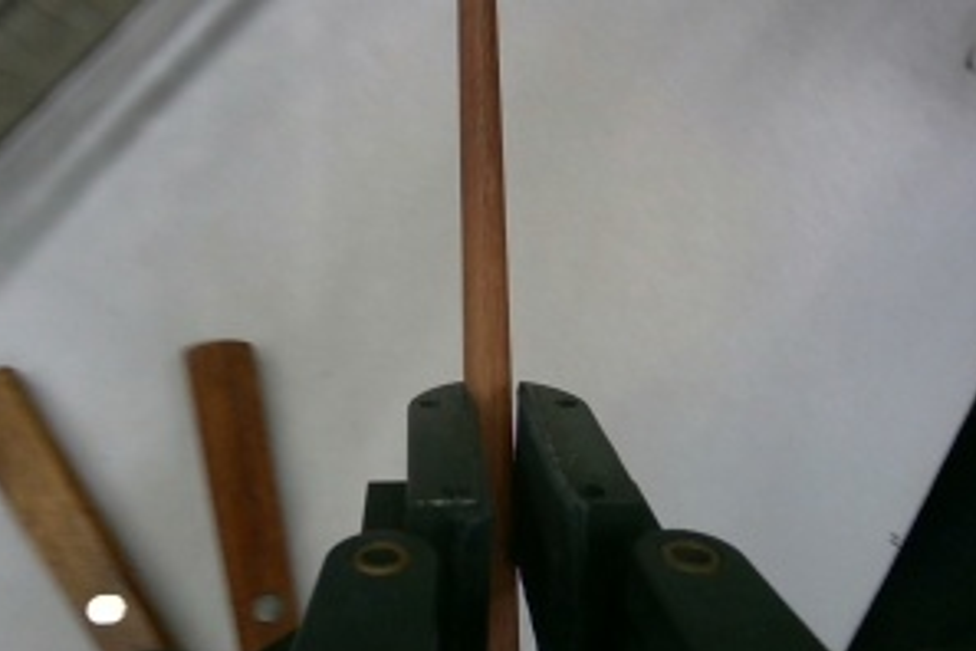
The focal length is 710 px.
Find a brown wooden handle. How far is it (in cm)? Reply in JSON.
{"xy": [1, 419], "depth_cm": 15.6}
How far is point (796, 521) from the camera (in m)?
0.178
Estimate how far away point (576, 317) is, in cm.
18.4
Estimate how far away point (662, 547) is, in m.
0.068
